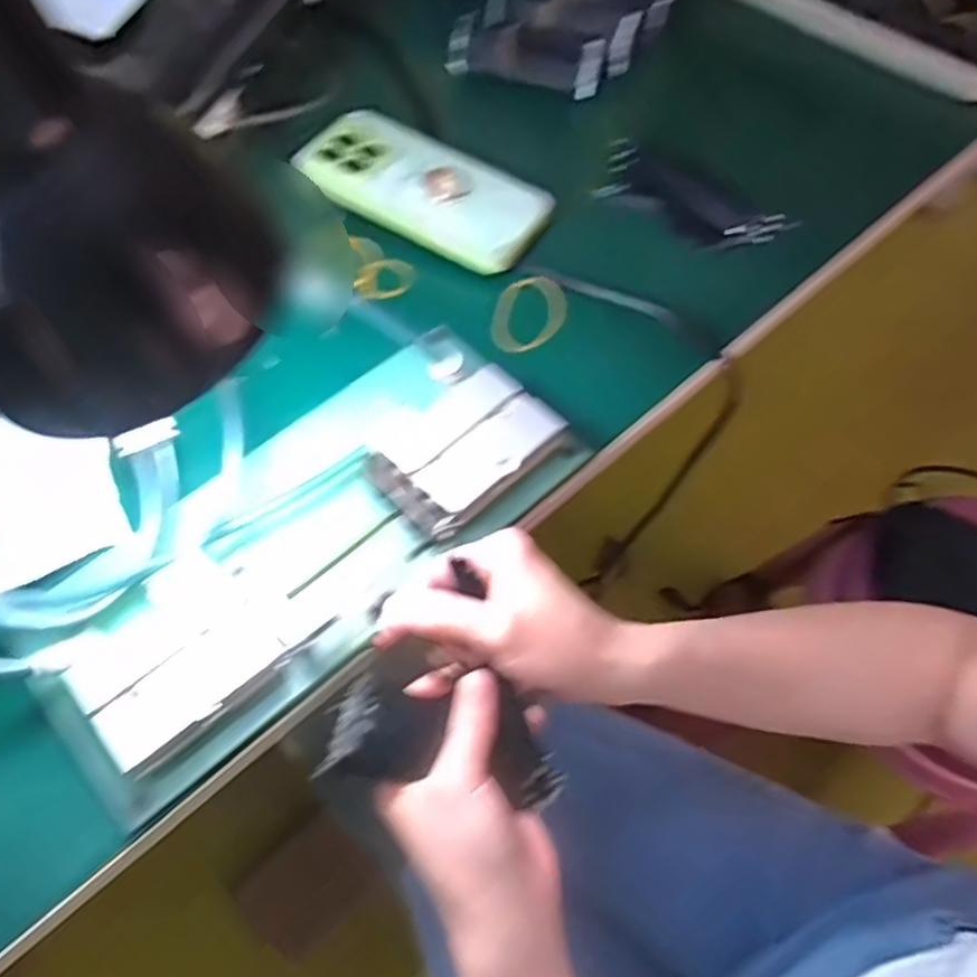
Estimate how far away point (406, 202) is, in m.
0.432
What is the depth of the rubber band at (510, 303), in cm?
41.3
